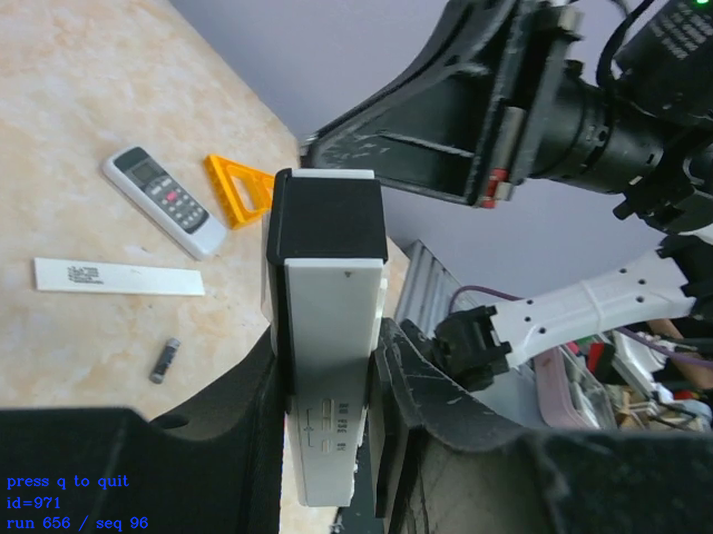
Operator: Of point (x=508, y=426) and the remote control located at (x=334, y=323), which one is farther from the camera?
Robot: the remote control located at (x=334, y=323)
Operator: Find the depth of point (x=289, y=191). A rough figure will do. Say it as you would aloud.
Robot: ten centimetres
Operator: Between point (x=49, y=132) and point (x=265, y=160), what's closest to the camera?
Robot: point (x=49, y=132)
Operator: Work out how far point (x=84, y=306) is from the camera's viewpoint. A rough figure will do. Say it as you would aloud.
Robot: thirty-eight centimetres
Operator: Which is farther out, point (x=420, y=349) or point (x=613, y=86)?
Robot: point (x=420, y=349)
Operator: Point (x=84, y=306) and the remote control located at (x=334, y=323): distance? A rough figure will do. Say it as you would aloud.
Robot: thirty-five centimetres
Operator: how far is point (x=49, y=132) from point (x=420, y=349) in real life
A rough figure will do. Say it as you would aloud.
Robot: fifty centimetres
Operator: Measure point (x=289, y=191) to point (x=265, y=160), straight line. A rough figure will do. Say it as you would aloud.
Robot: fifty-nine centimetres
